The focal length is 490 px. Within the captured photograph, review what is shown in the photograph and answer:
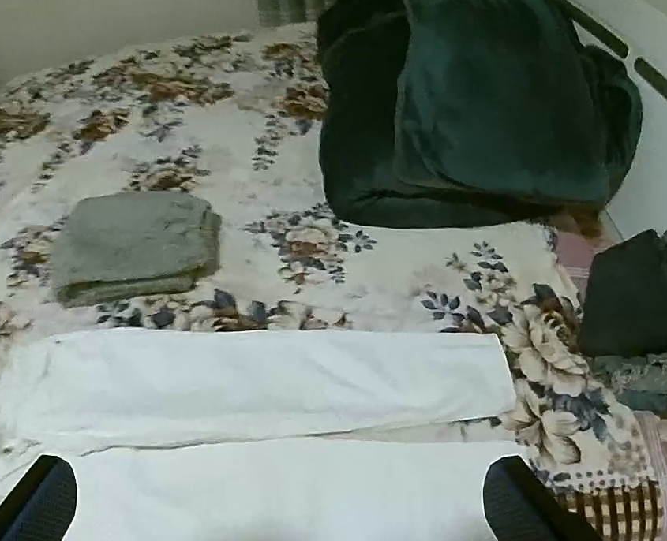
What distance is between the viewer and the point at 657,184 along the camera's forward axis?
836 mm

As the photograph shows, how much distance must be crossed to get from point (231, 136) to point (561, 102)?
731mm

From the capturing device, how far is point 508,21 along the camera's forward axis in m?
0.85

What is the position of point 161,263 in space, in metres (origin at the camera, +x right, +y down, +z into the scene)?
(-0.284, -0.014, 0.774)

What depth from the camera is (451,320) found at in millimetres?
787

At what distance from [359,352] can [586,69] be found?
75.3 cm

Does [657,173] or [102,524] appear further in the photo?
[657,173]

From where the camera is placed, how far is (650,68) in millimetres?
811

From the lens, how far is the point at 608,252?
0.86 meters

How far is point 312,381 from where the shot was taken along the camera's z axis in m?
0.70

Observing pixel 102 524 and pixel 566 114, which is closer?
pixel 102 524

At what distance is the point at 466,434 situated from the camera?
2.133ft

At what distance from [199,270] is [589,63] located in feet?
2.96

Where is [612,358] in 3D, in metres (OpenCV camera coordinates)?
(0.475, 0.134, 0.715)

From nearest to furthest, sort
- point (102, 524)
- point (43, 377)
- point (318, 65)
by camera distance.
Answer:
point (102, 524) → point (43, 377) → point (318, 65)

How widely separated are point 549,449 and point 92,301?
78.9 centimetres

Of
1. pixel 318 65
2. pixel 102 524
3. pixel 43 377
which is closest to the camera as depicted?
pixel 102 524

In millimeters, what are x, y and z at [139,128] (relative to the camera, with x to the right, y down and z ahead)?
(-489, -377, 1148)

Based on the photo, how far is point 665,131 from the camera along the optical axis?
800 millimetres

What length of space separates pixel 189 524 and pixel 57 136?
109.6 cm

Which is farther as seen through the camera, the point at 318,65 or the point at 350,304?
the point at 318,65

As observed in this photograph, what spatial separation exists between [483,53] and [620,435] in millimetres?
709

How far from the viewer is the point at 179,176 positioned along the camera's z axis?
102.1cm
